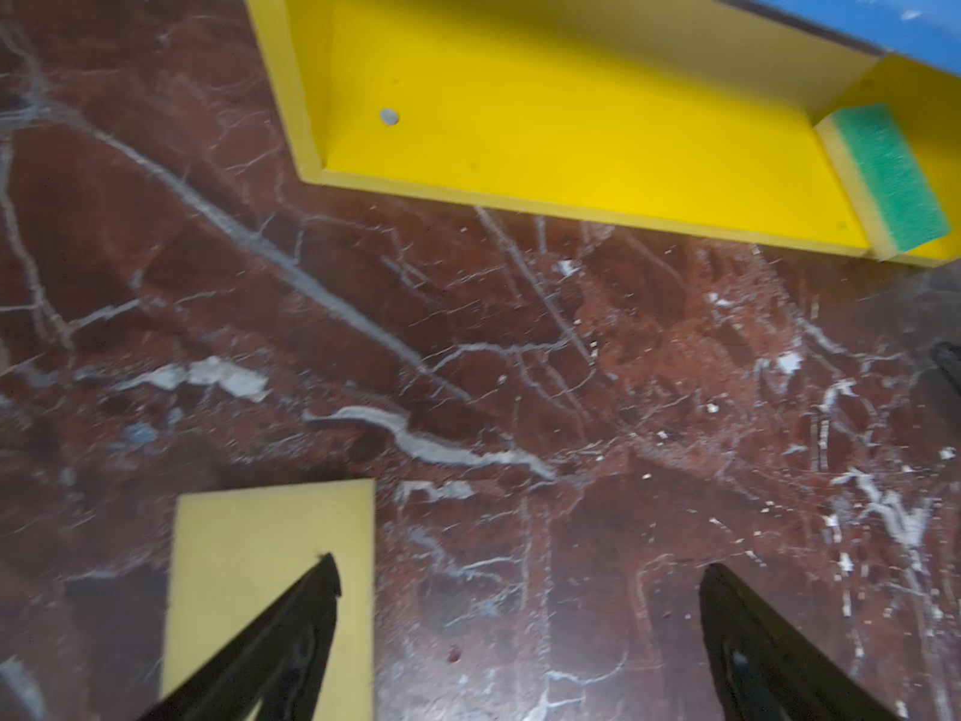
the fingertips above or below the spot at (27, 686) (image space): Above
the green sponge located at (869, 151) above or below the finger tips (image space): Above
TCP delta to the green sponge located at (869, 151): Right 28.1 cm, then up 8.2 cm, then forward 28.6 cm
